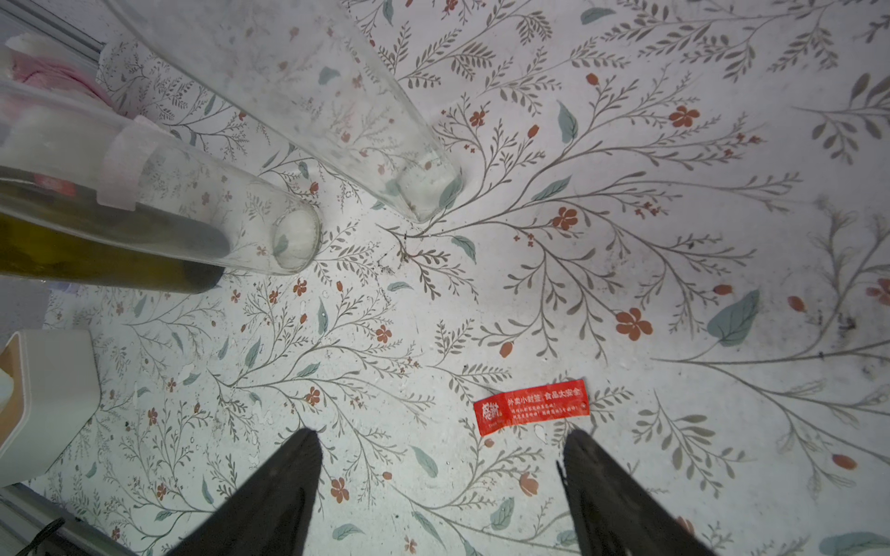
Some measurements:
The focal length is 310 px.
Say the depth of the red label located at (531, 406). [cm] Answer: Close to 21.2 cm.
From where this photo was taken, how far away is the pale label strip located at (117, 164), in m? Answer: That's 0.174 m.
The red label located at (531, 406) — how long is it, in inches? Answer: I make the red label located at (531, 406) about 2.9 in.
